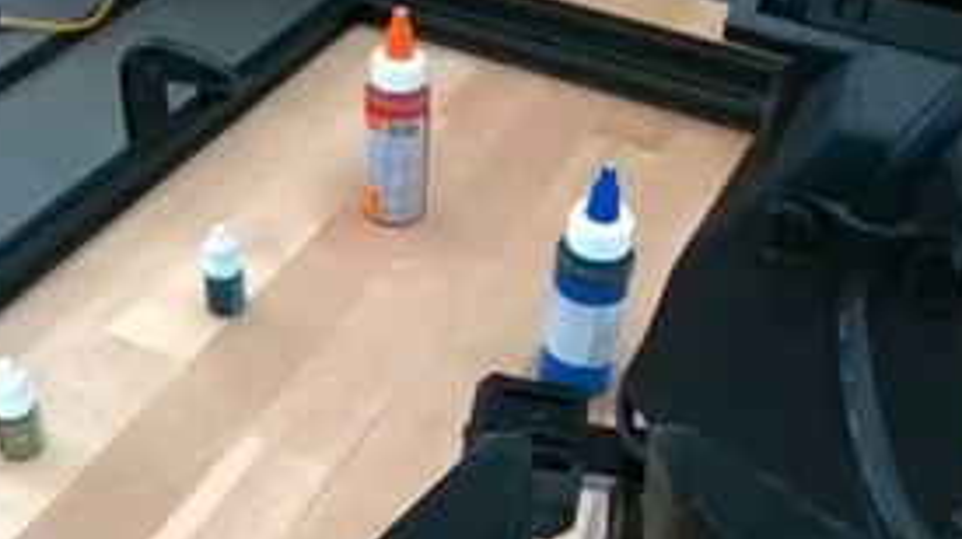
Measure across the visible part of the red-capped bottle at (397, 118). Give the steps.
Real size ~ 12.0 cm
Edge pixels: (397, 8), (397, 225)
Apparent size = 225 - 8 = 217 px
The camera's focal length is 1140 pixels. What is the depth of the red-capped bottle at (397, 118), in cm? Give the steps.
Distance from the camera = focal length * real size / apparent size = 1140 * 12.0 / 217 = 63.0 cm
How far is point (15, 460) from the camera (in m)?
0.488
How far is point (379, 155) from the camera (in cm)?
62.0
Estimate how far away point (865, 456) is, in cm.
20.3
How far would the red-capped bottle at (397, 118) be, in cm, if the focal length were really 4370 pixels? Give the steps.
Distance from the camera = focal length * real size / apparent size = 4370 * 12.0 / 217 = 241.7 cm
